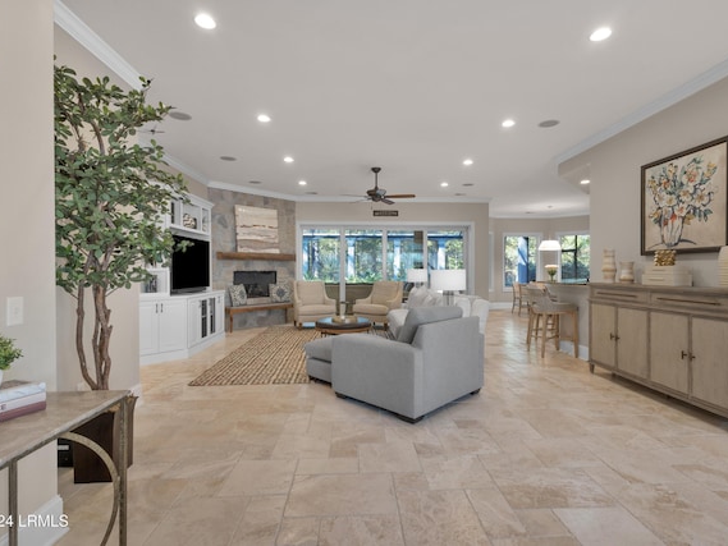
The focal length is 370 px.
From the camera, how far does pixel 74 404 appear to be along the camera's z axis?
135 cm

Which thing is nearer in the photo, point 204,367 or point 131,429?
point 131,429

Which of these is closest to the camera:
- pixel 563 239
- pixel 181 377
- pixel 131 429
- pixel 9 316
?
pixel 9 316

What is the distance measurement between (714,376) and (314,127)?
4332 millimetres

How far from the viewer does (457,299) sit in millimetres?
3838

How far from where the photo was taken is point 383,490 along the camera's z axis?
1974 mm

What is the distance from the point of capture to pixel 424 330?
283 cm

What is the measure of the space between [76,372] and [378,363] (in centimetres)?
215

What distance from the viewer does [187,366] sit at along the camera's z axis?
463 cm

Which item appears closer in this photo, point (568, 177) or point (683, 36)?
point (683, 36)

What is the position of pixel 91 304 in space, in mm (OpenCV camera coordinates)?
(-2013, 236, 2810)

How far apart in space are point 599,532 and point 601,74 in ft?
10.9

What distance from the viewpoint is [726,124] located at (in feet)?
9.75

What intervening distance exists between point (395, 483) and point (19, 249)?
81.5 inches

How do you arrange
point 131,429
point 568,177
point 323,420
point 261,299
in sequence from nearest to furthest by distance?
point 131,429, point 323,420, point 568,177, point 261,299

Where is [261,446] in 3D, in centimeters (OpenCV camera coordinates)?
(-68, 116, 250)

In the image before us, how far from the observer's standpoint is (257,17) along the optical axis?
2.44 meters

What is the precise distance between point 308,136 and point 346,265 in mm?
4230

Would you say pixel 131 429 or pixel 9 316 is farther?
pixel 131 429

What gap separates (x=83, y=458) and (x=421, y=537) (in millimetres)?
1906

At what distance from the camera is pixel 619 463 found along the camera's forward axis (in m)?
2.20

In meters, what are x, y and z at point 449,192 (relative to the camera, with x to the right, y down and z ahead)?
(1.82, -1.71, 7.78)

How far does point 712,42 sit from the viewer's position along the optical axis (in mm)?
2609
